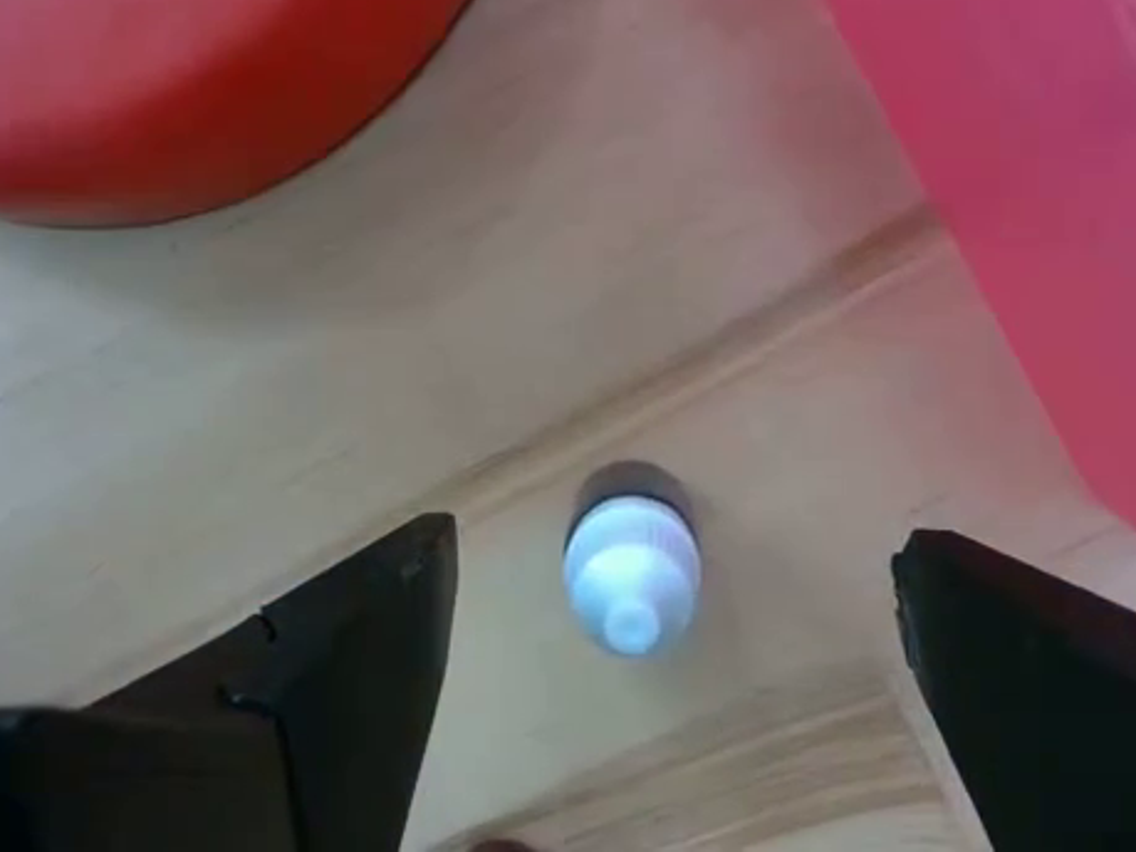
Query: Can you estimate how wide the bottle actually is? Reply in plain English.
Result: It's about 0.020m across.
Query: From where this photo was taken, how far away is the bottle? Reply in plain English.
Result: Close to 0.111m.
